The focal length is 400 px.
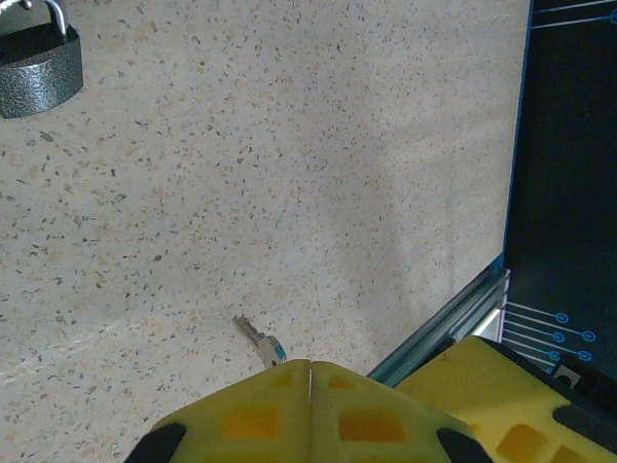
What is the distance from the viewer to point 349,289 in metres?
0.336

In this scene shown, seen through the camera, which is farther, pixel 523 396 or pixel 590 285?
pixel 590 285

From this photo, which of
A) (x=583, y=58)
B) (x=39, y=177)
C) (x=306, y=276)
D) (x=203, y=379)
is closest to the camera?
(x=39, y=177)

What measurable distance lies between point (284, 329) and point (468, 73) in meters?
0.331

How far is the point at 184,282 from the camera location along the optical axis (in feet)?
0.714

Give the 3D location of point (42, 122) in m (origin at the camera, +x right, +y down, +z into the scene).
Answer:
(-0.105, -0.043, 0.156)

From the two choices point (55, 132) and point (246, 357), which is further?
point (246, 357)

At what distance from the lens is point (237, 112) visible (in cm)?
22.2

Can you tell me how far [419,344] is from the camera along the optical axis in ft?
1.522

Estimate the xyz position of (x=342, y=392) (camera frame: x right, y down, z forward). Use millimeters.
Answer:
(6, 30, 73)

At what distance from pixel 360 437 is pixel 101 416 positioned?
17.9 cm

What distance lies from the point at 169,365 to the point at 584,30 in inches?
24.55

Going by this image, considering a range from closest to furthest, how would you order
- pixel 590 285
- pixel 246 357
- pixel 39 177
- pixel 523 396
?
1. pixel 523 396
2. pixel 39 177
3. pixel 246 357
4. pixel 590 285

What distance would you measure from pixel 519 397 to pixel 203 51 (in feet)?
0.647

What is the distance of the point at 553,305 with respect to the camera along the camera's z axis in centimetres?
63.6

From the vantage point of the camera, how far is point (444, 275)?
0.479 m

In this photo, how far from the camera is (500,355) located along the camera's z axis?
0.116 meters

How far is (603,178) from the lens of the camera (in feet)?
1.797

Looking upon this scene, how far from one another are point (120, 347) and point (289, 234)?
0.404 feet

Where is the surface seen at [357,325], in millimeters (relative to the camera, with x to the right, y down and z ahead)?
(43, 84, 357)

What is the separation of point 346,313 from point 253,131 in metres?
0.177

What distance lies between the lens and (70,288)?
0.175 metres

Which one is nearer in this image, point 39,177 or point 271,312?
point 39,177
